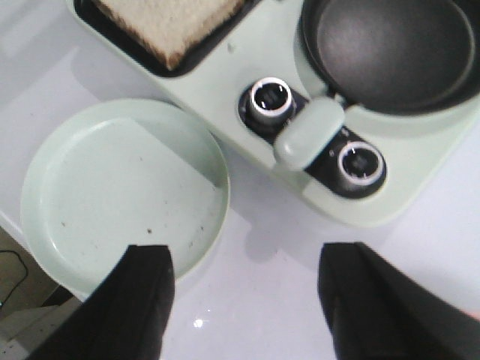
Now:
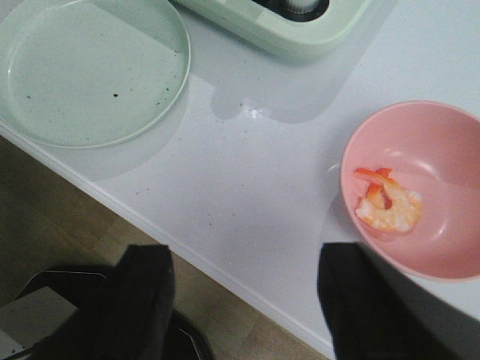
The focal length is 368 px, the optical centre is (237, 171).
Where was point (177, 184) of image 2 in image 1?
[202, 338]
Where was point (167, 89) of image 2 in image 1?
[202, 228]
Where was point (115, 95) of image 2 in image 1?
[149, 231]
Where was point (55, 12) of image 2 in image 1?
[95, 126]
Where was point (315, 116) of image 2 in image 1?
hidden
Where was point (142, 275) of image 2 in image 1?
on the gripper
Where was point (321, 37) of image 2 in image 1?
[370, 220]
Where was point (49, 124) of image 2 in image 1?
[82, 259]
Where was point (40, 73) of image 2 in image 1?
[76, 198]
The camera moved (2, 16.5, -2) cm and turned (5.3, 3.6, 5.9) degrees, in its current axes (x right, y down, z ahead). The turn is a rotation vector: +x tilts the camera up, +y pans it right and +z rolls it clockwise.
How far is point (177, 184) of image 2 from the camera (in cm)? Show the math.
Match in image 1: (202, 338)
Lens distortion: small
Corrected for the turn = (202, 338) rotated by (-5.3, -3.6, -5.9) degrees = (196, 386)
Parallax in y = 386 - 184 = 202 px
Pixels from centre = 386 - 171 = 215 px
Depth = (focal length * move down - pixels from centre * move ahead) / parallax = (368 * 16.5 - 215 * (-2)) / 202 = (6072 - (-430)) / 202 = 6502 / 202 = 32.2 cm
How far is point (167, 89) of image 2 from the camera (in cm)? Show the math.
Match in image 1: (202, 228)
Lens distortion: small
Corrected for the turn = (202, 228) rotated by (-5.3, -3.6, -5.9) degrees = (186, 269)
Parallax in y = 269 - 89 = 180 px
Pixels from centre = 269 - 171 = 98 px
Depth = (focal length * move down - pixels from centre * move ahead) / parallax = (368 * 16.5 - 98 * (-2)) / 180 = (6072 - (-196)) / 180 = 6268 / 180 = 34.8 cm
